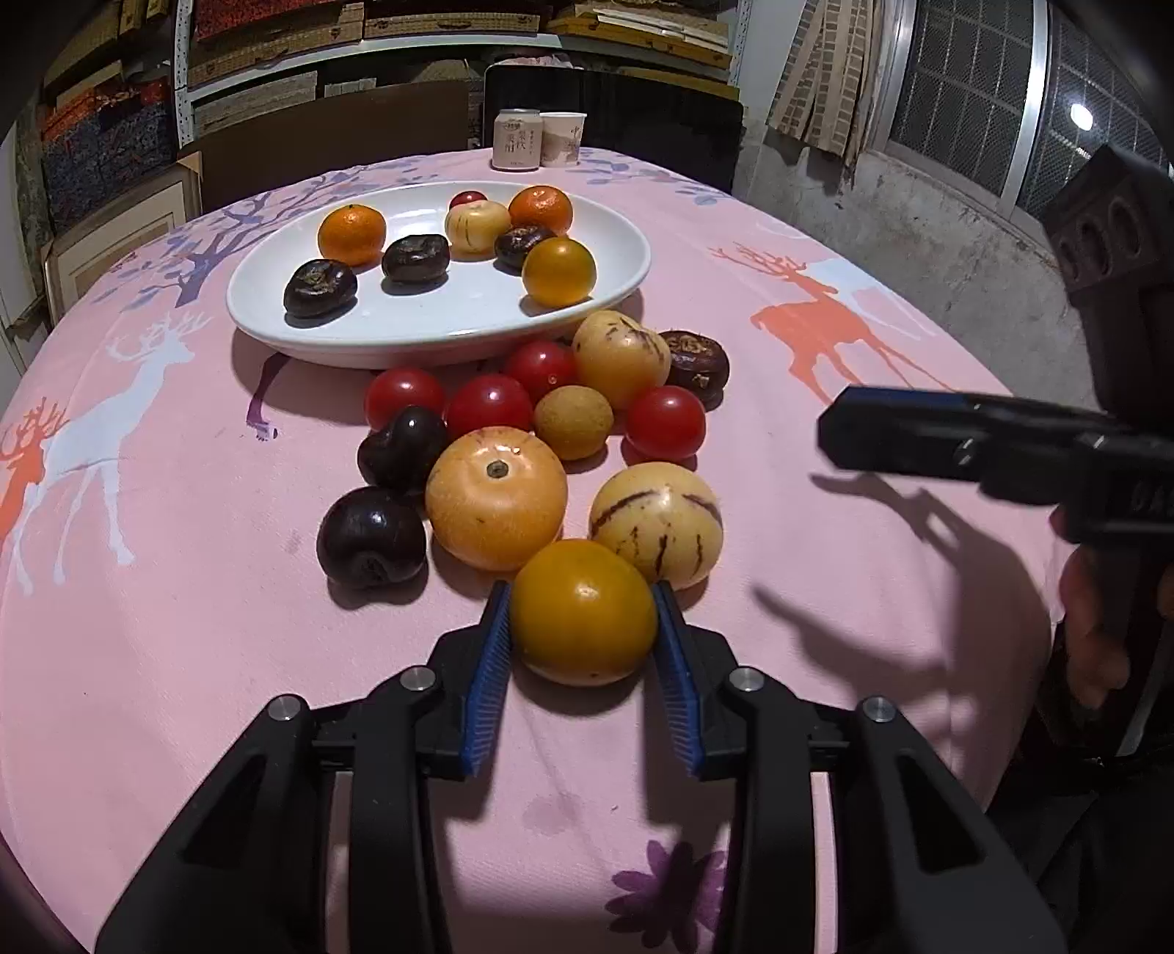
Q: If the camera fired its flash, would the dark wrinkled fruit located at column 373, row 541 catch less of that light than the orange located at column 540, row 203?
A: No.
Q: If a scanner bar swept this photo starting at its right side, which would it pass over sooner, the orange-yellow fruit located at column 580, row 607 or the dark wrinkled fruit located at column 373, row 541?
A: The orange-yellow fruit.
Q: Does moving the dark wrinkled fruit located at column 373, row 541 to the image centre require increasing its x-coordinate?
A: Yes.
